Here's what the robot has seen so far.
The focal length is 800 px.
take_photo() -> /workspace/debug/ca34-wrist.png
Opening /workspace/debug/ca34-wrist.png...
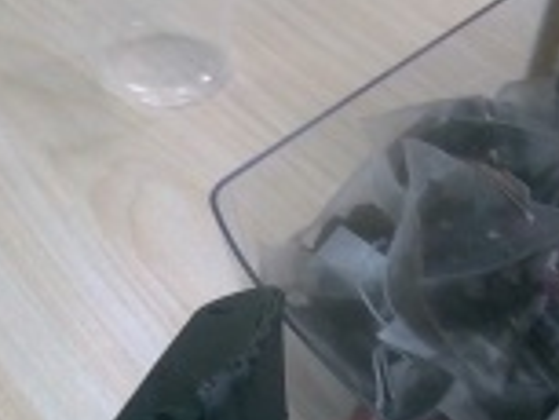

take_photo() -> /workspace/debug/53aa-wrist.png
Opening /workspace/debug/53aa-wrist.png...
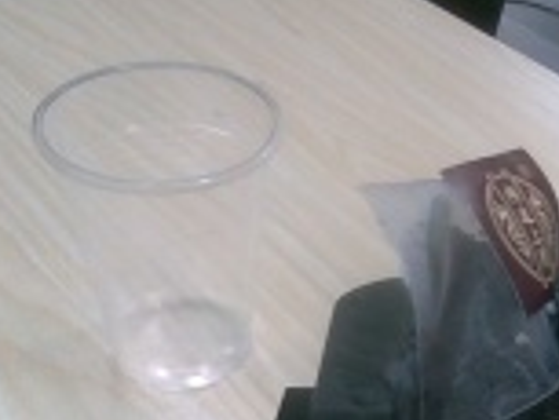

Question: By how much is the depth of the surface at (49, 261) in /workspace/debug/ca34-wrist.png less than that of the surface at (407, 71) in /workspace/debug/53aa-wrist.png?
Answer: 0.229 m

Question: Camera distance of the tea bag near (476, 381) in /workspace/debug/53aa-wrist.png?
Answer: 0.088 m

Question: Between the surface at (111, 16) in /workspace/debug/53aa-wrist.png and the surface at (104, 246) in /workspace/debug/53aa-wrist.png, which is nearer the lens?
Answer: the surface at (104, 246) in /workspace/debug/53aa-wrist.png

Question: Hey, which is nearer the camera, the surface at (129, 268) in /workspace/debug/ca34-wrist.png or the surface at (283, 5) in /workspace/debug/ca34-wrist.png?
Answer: the surface at (129, 268) in /workspace/debug/ca34-wrist.png

